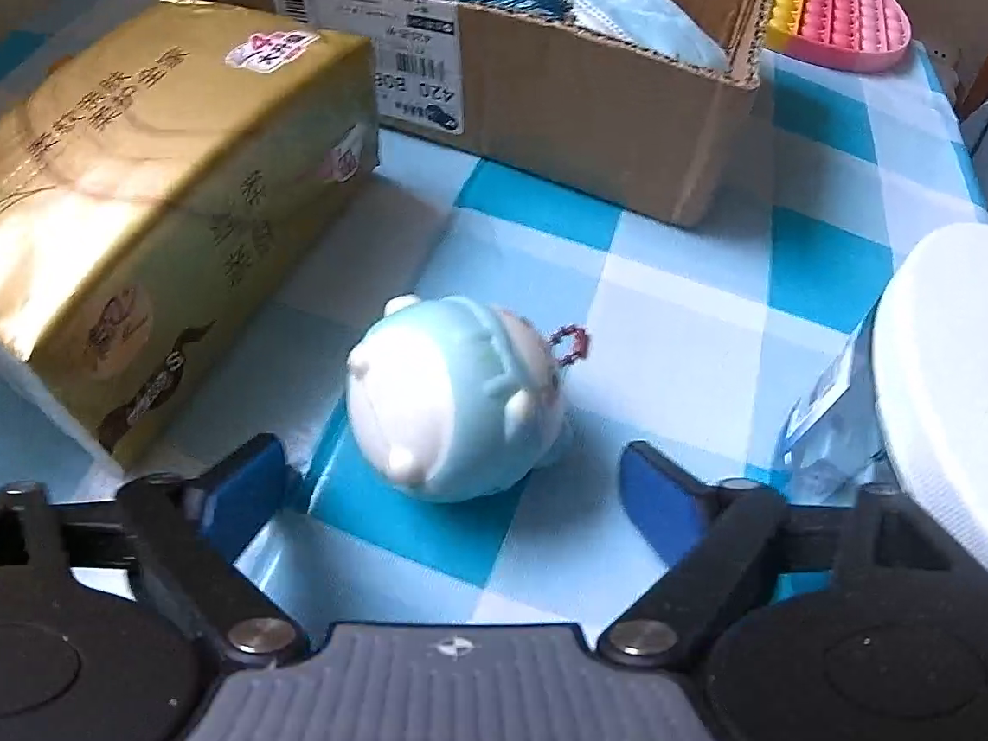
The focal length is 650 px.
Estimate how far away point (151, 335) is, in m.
0.144
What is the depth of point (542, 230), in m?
0.213
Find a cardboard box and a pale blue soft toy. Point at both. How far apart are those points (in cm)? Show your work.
Cardboard box: at (608, 118), depth: about 19.3 cm
Pale blue soft toy: at (455, 387), depth: about 12.6 cm
Gap across the image: about 8.8 cm
Depth gap = 19.3 - 12.6 = 6.7 cm
Total distance = sqrt(gap across the image^2 + depth gap^2) = sqrt(8.8^2 + 6.7^2) = 11.1 cm
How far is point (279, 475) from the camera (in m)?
0.142
